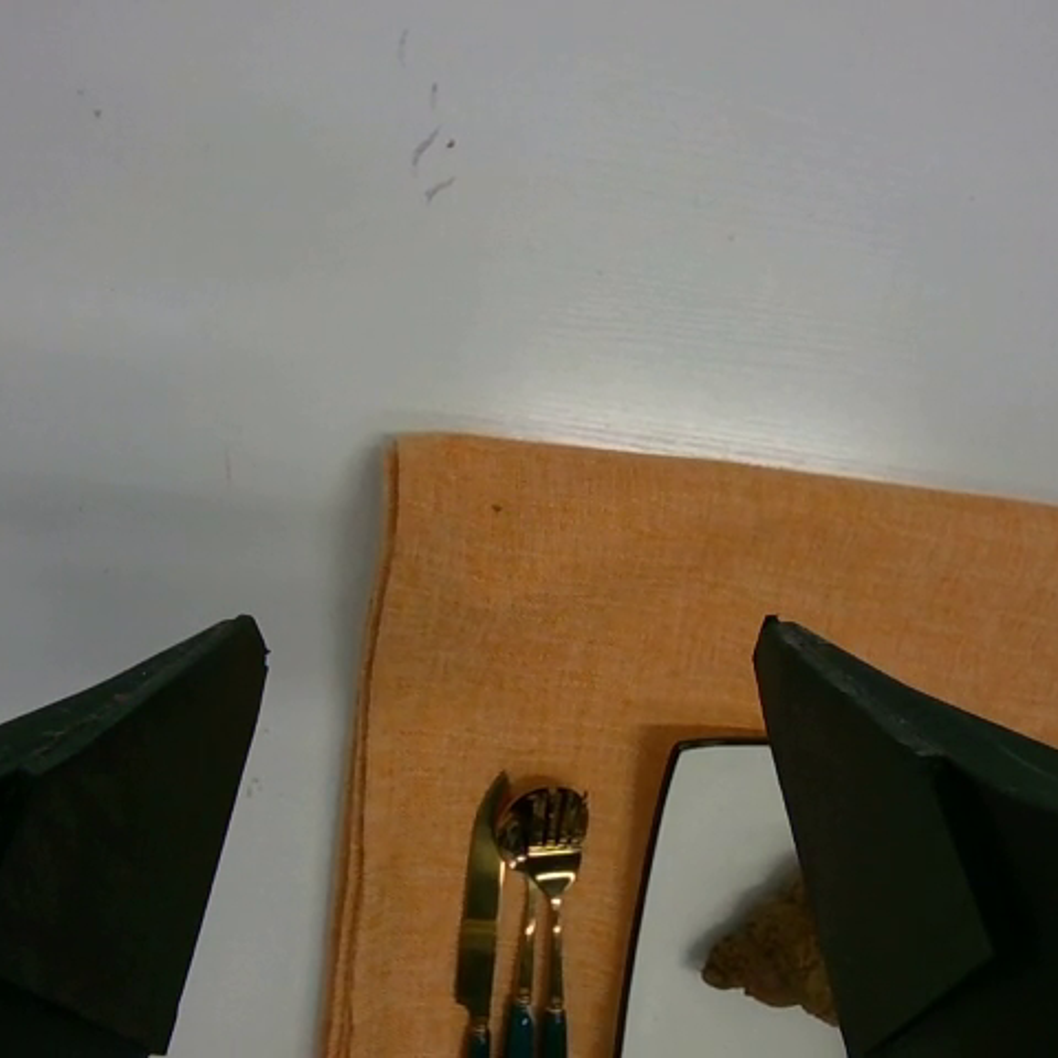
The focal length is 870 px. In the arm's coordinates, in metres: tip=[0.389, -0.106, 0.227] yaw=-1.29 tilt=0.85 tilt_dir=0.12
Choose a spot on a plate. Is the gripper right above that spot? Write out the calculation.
Plate: pixel (721, 849)
Going straight down, the gripper lands at: (440, 565)
Offset right in the picture ≈ 0.121 m
Offset up in the picture ≈ -0.128 m
Picture right, in the arm's axes = (cos(yaw), sin(yaw)) = (cos(-1.29), sin(-1.29)) = (0.277, -0.961)
Picture up, in the arm's axes = (-sin(yaw), cos(yaw)) = (0.961, 0.277)
Move = offset right × picture right + offset up × picture up = 0.121 × (0.277, -0.961) + (-0.128) × (0.961, 0.277) = (-0.089, -0.152) m
Goal = tip + move = (0.389, -0.106) + (-0.089, -0.152) = (0.300, -0.258) m
Length of the move = √((-0.089)² + (-0.152)²) = 0.176 m
Lined up (within 0.02 m)? 0.176 ≥ 0.02, so no
